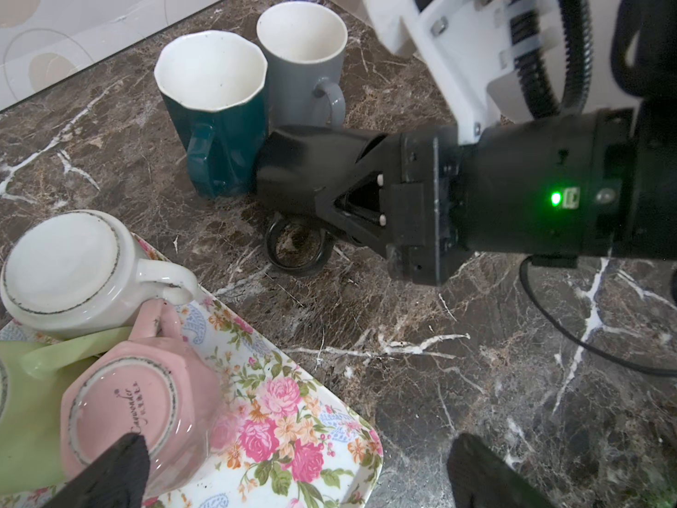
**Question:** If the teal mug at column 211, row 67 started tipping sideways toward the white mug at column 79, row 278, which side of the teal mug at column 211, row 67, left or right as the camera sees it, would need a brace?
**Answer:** Left

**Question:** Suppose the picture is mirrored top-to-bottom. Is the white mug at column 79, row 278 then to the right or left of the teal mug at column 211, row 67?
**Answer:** Left

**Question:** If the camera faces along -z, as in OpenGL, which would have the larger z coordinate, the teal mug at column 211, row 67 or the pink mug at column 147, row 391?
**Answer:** The pink mug

